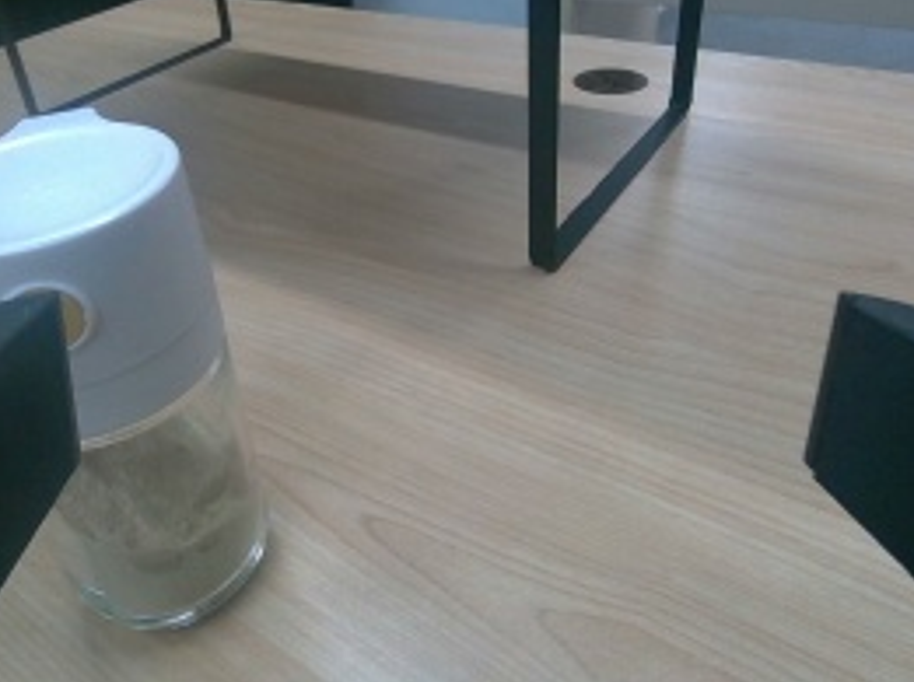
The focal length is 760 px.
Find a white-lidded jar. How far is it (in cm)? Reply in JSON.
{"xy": [57, 211], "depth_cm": 16.8}
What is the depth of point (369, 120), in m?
0.606
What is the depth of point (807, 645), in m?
0.223
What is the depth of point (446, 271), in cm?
41.0
